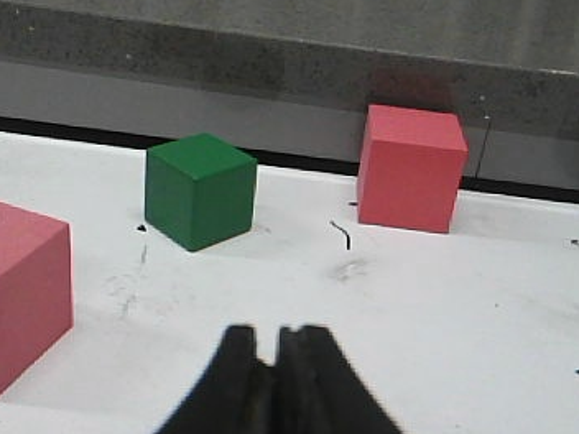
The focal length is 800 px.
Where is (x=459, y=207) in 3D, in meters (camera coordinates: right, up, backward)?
(0.118, 0.006, -0.559)

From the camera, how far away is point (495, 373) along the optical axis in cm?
40.7

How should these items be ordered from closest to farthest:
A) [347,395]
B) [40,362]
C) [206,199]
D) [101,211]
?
[347,395] → [40,362] → [206,199] → [101,211]

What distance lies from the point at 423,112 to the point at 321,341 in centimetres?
45.1

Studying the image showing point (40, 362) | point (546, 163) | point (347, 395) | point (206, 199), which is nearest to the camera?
point (347, 395)

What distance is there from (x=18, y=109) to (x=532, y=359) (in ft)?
1.296

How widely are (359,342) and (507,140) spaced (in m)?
0.226

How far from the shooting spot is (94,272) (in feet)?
1.462

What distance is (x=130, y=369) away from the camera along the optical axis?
0.379 m

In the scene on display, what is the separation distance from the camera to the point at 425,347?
1.375 feet

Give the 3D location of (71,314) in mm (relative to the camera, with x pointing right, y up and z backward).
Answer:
(-107, -48, -397)

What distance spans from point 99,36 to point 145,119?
6.7cm

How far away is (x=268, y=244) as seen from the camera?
491mm

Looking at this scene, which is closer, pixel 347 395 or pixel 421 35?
pixel 347 395

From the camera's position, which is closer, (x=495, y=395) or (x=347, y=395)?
(x=347, y=395)

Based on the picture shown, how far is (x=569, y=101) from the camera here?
547 mm

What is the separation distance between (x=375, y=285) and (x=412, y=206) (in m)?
0.075

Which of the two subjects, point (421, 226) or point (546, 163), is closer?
point (421, 226)

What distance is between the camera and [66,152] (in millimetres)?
570

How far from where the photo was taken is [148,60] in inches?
22.01

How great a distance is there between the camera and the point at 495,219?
0.550 metres

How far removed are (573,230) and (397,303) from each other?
0.553 ft

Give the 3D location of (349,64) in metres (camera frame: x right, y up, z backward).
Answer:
(0.041, 0.104, -0.547)
